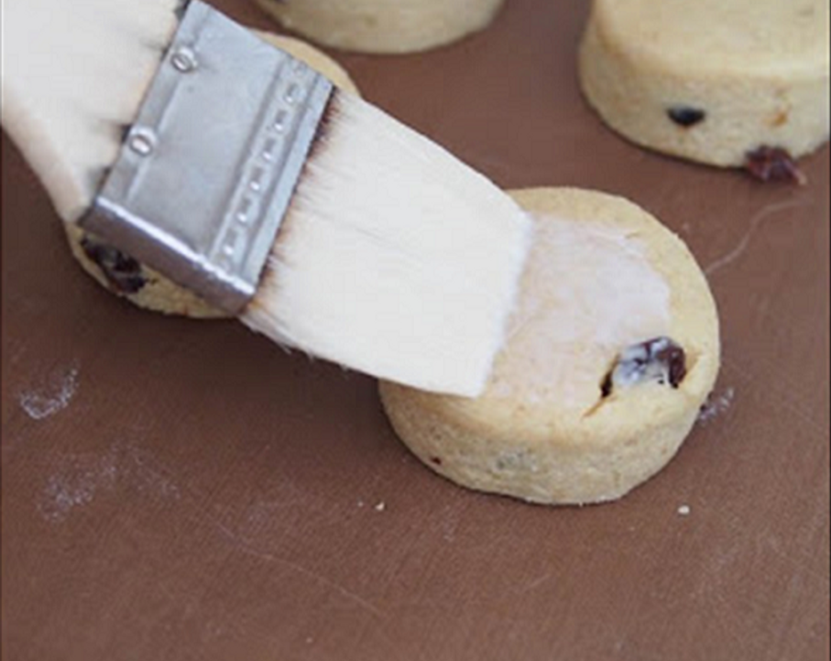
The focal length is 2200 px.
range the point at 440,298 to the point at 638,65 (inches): 3.3
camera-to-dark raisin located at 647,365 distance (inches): 14.0
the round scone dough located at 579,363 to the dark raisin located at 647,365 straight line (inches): 0.4
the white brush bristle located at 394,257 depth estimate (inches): 13.6
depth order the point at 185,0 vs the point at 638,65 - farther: point at 638,65
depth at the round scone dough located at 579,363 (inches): 14.1
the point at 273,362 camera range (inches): 15.2
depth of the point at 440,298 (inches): 13.7
